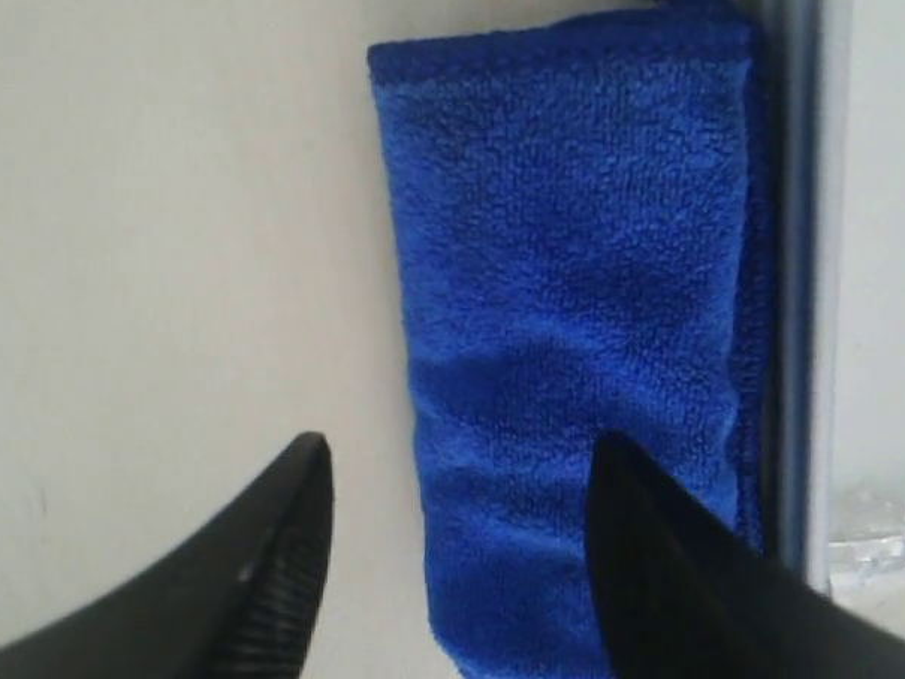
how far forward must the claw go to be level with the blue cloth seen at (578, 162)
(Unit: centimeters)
2.2
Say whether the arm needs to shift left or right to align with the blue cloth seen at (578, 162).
right
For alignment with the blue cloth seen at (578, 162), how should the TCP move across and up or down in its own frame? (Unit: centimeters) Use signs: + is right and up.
(1.9, 4.9)
